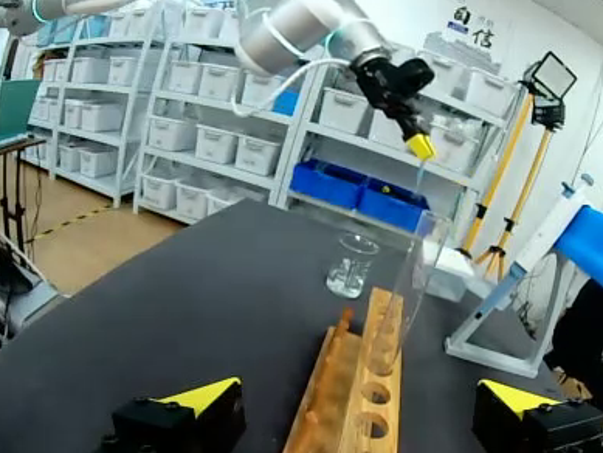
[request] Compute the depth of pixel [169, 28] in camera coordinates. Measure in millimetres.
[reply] 2093 millimetres
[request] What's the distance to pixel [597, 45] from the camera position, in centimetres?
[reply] 154.7 centimetres
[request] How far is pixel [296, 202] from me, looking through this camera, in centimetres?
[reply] 231.8 centimetres
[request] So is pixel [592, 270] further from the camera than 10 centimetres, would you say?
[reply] yes
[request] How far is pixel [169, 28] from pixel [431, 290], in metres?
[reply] 2.638 metres
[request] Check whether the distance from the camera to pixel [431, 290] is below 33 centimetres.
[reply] no
